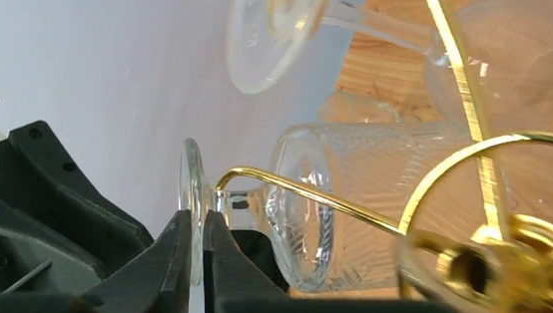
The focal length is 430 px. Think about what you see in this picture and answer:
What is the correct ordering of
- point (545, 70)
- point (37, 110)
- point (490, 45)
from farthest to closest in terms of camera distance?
point (37, 110) > point (490, 45) > point (545, 70)

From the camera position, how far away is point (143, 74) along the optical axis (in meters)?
0.628

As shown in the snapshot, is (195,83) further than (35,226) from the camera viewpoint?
Yes

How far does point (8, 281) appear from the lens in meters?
0.193

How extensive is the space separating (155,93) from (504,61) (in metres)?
0.451

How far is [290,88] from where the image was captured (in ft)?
2.427

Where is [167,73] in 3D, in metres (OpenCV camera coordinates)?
(-0.168, -0.128, 0.643)

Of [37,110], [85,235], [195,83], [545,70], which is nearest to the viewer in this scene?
[85,235]

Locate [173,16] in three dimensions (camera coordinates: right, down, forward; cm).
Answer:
(-15.3, -20.6, 61.9)

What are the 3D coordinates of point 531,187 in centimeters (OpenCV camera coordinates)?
(22.8, 2.9, 42.0)

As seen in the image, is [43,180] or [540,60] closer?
[43,180]

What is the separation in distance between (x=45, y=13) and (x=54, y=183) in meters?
0.441

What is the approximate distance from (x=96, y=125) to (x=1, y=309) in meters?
0.646

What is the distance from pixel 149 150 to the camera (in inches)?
26.48

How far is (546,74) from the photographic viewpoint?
0.412 m

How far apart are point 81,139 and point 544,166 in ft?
1.874

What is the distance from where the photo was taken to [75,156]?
2.050 ft

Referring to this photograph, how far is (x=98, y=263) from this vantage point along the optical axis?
0.162 m

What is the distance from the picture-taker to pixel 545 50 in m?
0.416

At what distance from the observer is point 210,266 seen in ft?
0.302

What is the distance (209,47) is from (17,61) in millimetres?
276

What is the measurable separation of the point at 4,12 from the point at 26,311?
63.0 cm
